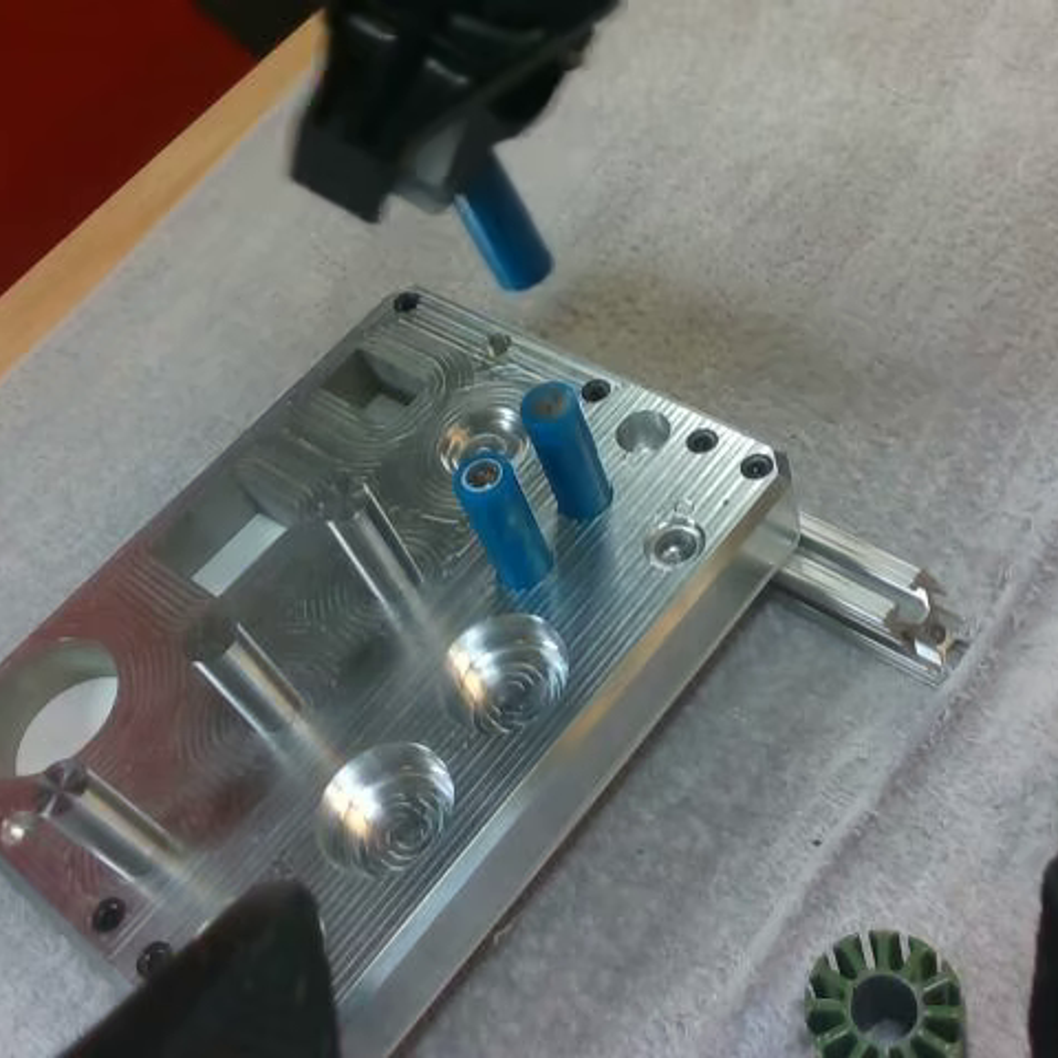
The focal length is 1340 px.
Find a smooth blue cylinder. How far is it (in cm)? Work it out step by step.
Position in the image: (488, 486)
Opposite edges: (476, 534), (529, 507)
Apparent size = sqrt((529 - 476)**2 + (534 - 507)**2) = 59 px
Physical size ~ 1.8 cm
Depth = focal length * physical size / apparent size = 1340 * 1.8 / 59 = 40.9 cm
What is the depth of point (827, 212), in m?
0.571
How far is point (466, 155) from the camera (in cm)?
30.1
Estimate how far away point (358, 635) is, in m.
0.423
